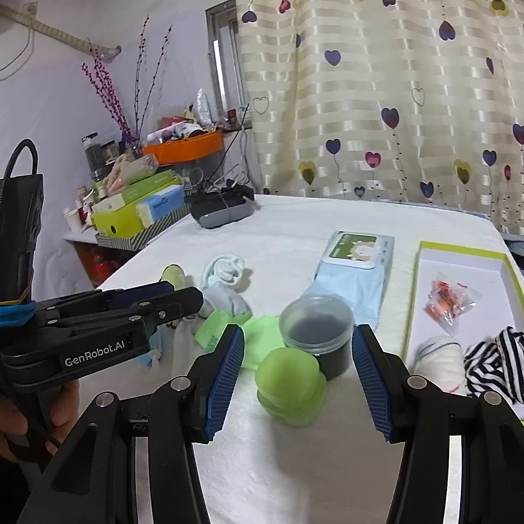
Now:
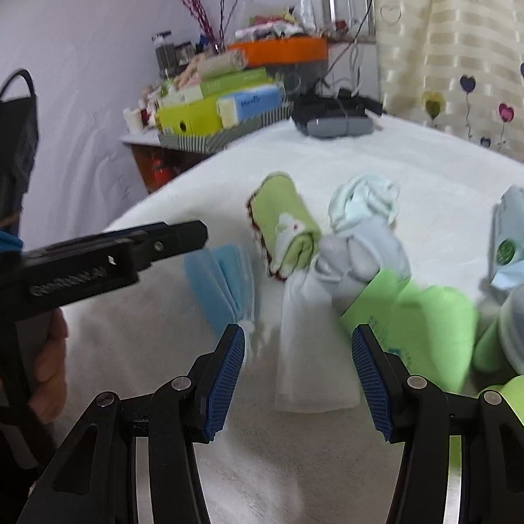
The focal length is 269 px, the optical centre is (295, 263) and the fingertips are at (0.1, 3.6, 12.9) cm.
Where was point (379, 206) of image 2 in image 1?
[226, 275]
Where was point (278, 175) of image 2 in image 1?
[172, 265]
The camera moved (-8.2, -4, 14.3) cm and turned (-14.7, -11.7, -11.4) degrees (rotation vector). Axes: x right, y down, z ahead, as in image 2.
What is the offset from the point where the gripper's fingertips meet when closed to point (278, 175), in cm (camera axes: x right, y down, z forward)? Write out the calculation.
Match in image 1: (172, 265)
Lens distortion: too large to triangulate
Depth ≈ 25.3 cm
Right of the camera ≈ -1.6 cm
Down from the camera ≈ -8.6 cm
From the fingertips = (right, down, depth) - fingertips = (-1.6, -8.6, 25.3) - (0.1, 3.6, 12.9) = (-1.7, -12.2, 12.4) cm
Between the fingers? no
